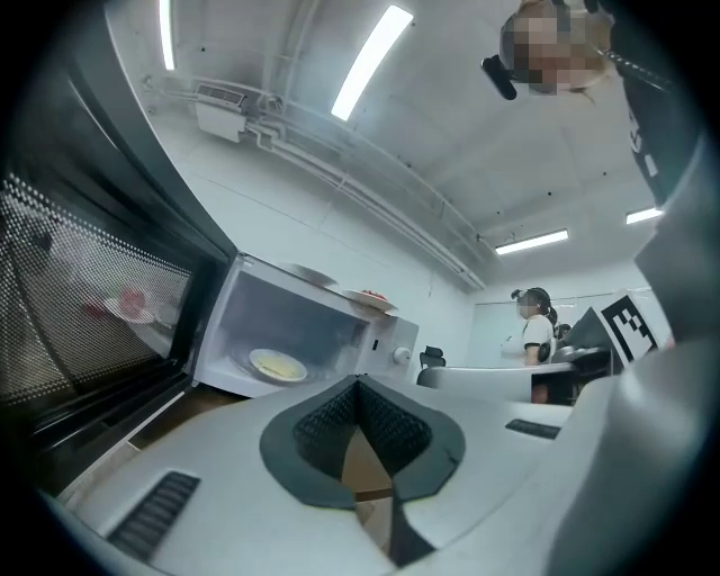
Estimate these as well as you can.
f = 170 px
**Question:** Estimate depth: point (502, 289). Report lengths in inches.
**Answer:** about 120.7 inches

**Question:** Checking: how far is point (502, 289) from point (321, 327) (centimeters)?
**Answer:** about 409.7 centimeters

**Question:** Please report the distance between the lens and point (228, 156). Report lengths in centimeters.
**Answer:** about 180.5 centimeters

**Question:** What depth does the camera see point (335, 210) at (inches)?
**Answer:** about 99.2 inches

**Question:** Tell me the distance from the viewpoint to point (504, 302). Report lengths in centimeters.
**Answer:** about 294.7 centimeters

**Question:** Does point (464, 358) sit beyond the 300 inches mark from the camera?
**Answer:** no

